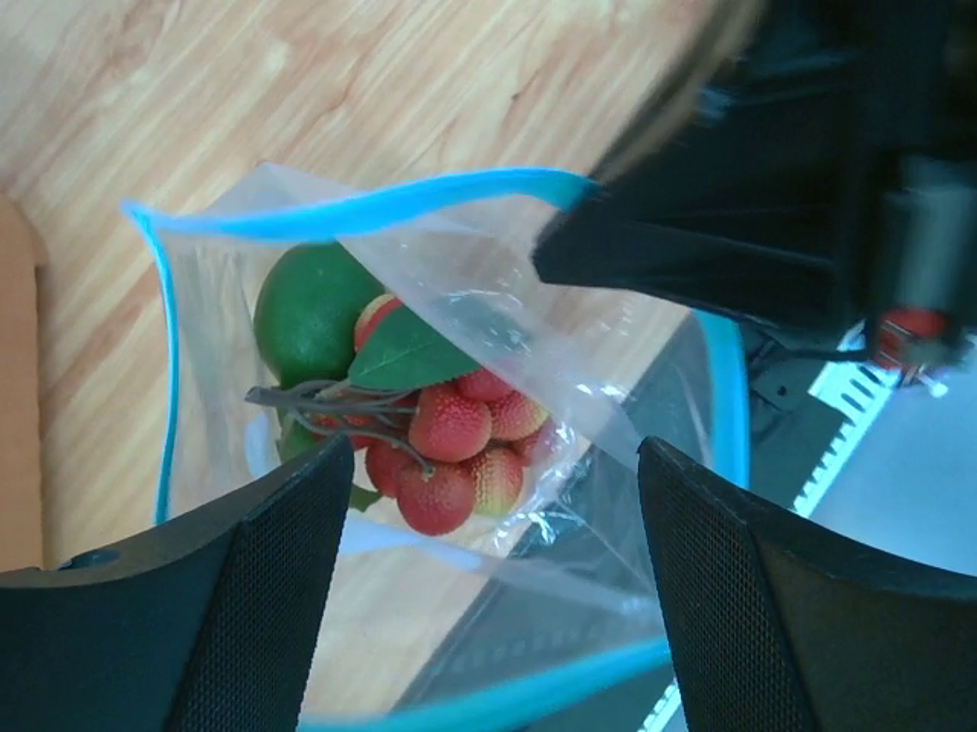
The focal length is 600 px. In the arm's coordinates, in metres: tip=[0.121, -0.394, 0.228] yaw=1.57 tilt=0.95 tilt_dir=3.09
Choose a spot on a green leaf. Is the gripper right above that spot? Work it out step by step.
Green leaf: at (405, 354)
Spot straight below the gripper: (477, 437)
Error right in the image ≈ -0.030 m
Error up in the image ≈ 0.033 m
Image right, in the arm's axes = (cos(yaw), sin(yaw)) = (cos(1.57), sin(1.57)) = (0.001, 1.000)
Image up, in the arm's axes = (-sin(yaw), cos(yaw)) = (-1.000, 0.001)
Move = error right * image right + error up * image up = -0.030 * (0.001, 1.000) + 0.033 * (-1.000, 0.001) = (-0.033, -0.030) m
Goal = tip + move = (0.121, -0.394) + (-0.033, -0.030) = (0.088, -0.424) m
Length of the move = sqrt((-0.033)^2 + (-0.030)^2) = 0.045 m
Lined up (within 0.02 m)? 0.045 >= 0.02, so no
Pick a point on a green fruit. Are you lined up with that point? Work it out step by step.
Green fruit: at (310, 313)
Spot straight below the gripper: (477, 437)
Error right in the image ≈ -0.082 m
Error up in the image ≈ 0.059 m
Image right, in the arm's axes = (cos(yaw), sin(yaw)) = (cos(1.57), sin(1.57)) = (0.001, 1.000)
Image up, in the arm's axes = (-sin(yaw), cos(yaw)) = (-1.000, 0.001)
Move = error right * image right + error up * image up = -0.082 * (0.001, 1.000) + 0.059 * (-1.000, 0.001) = (-0.059, -0.082) m
Goal = tip + move = (0.121, -0.394) + (-0.059, -0.082) = (0.062, -0.476) m
Length of the move = sqrt((-0.059)^2 + (-0.082)^2) = 0.101 m
Lined up (within 0.02 m)? 0.101 >= 0.02, so no
